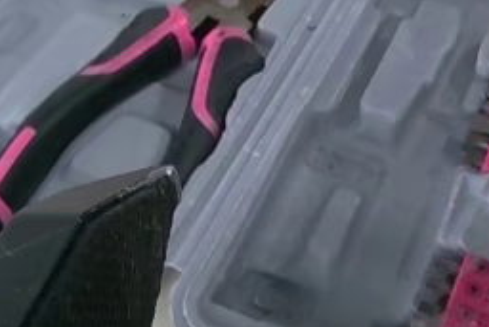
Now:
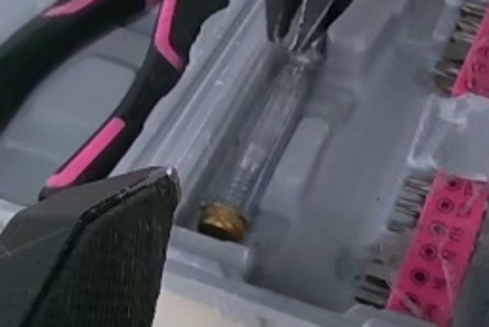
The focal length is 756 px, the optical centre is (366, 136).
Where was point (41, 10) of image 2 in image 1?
[80, 67]
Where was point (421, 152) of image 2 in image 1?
[450, 230]
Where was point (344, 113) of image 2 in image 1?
[375, 186]
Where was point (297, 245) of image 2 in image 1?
[328, 323]
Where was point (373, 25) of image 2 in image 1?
[406, 95]
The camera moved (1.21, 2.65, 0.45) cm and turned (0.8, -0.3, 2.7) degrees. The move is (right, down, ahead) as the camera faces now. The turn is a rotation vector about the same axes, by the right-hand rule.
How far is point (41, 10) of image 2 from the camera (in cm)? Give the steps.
Match in image 1: (80, 67)
Lens distortion: small
Corrected for the turn = (80, 67) rotated by (-0.8, 0.3, -2.7) degrees = (82, 91)
Shift in y = 91 - 10 = 81 px
Pixels from centre = 91 - 136 = -45 px
Depth = (focal length × move down - pixels from centre × move ahead) / shift = (756 × 2.65 - (-45) × 0.45) / 81 = (2003.4 - (-20.25)) / 81 = 2023.65 / 81 = 25.0 cm
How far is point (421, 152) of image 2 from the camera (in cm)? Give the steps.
Match in image 1: (450, 230)
Lens distortion: small
Corrected for the turn = (450, 230) rotated by (-0.8, 0.3, -2.7) degrees = (459, 237)
Shift in y = 237 - 152 = 85 px
Pixels from centre = 237 - 136 = 101 px
Depth = (focal length × move down - pixels from centre × move ahead) / shift = (756 × 2.65 - 101 × 0.45) / 85 = (2003.4 - 45.45) / 85 = 1957.95 / 85 = 23.0 cm
